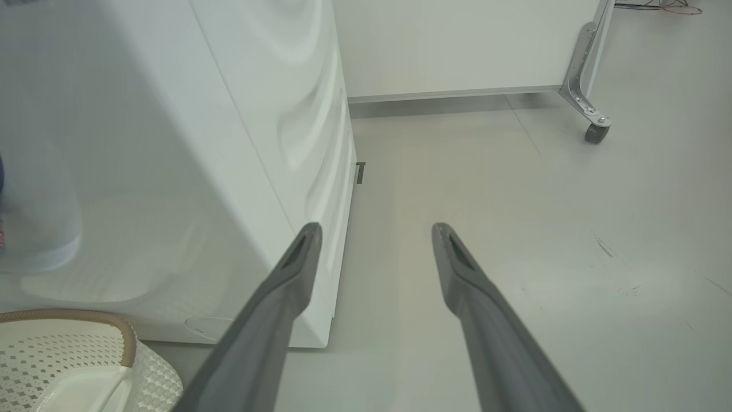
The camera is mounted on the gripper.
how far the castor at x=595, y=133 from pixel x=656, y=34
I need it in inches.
The distance is about 46.8 inches.
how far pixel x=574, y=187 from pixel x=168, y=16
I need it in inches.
The distance is about 26.8 inches.
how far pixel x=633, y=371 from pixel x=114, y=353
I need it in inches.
The distance is about 23.3 inches.
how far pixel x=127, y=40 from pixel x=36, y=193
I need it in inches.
The distance is about 7.2 inches.
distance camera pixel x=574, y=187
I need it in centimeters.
It's 56.1 centimeters away.
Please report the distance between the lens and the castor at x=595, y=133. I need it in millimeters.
About 643 millimeters.
